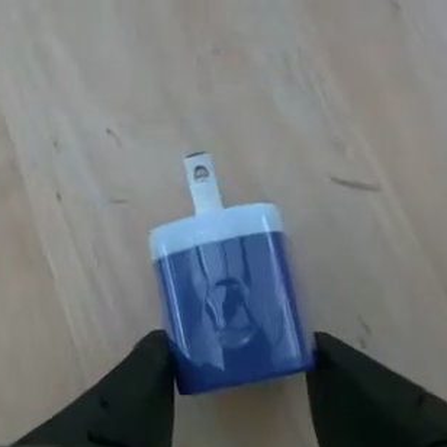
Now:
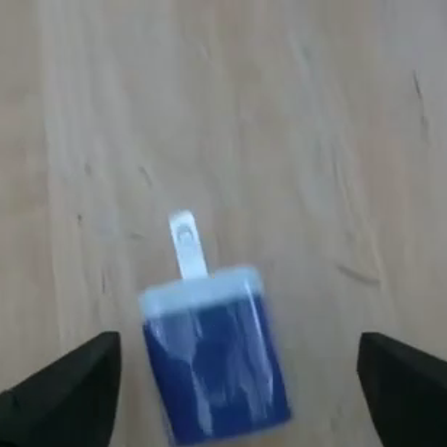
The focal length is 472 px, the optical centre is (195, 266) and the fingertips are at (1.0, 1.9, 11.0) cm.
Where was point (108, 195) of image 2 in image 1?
[81, 165]
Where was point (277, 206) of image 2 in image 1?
[256, 131]
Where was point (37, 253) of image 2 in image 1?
[24, 240]
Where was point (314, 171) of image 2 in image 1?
[286, 87]
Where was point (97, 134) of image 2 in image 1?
[57, 107]
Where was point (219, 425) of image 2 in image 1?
[234, 368]
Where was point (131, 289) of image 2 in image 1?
[123, 253]
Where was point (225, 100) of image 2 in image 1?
[179, 39]
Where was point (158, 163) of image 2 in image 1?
[125, 120]
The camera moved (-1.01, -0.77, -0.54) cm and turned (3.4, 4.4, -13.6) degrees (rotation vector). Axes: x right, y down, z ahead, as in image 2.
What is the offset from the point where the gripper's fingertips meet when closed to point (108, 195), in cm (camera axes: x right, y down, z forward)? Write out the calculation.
Match in image 1: (81, 165)
Lens distortion: small
With the camera's turn undone = (81, 165) rotated by (-3.4, -4.4, 13.6) degrees = (68, 164)
Parallax in x = 68 - 108 = -40 px
Pixels from centre = 68 - 195 = -127 px
Depth = (focal length × move right - pixels from centre × move ahead) / parallax = (472 × (-1.01) - (-127) × (-0.54)) / (-40) = (-476.72 - 68.58) / (-40) = -545.3 / (-40) = 13.6 cm
Right of the camera = (x - centre x) × depth / focal length = (108 - 195) × 13.6 / 472 = -2.5 cm
Down from the camera = (y - centre y) × depth / focal length = (195 - 266) × 13.6 / 472 = -2.0 cm
Offset = (right, down, depth) - fingertips = (-2.5, -2.0, 13.6) - (1.0, 1.9, 11.0) = (-3.5, -3.9, 2.6) cm
Would closing now pinch that exact spot? no
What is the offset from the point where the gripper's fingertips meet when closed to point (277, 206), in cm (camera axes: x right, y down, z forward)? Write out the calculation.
Match in image 1: (256, 131)
Lens distortion: small
With the camera's turn undone = (256, 131) rotated by (-3.4, -4.4, 13.6) degrees = (245, 175)
Parallax in x = 245 - 277 = -32 px
Pixels from centre = 245 - 195 = 50 px
Depth = (focal length × move right - pixels from centre × move ahead) / parallax = (472 × (-1.01) - 50 × (-0.54)) / (-32) = (-476.72 - (-27)) / (-32) = -449.72 / (-32) = 14.1 cm
Right of the camera = (x - centre x) × depth / focal length = (277 - 195) × 14.1 / 472 = 2.4 cm
Down from the camera = (y - centre y) × depth / focal length = (206 - 266) × 14.1 / 472 = -1.8 cm
Offset = (right, down, depth) - fingertips = (2.4, -1.8, 14.1) - (1.0, 1.9, 11.0) = (1.4, -3.7, 3.1) cm
Would closing now pinch that exact spot? no
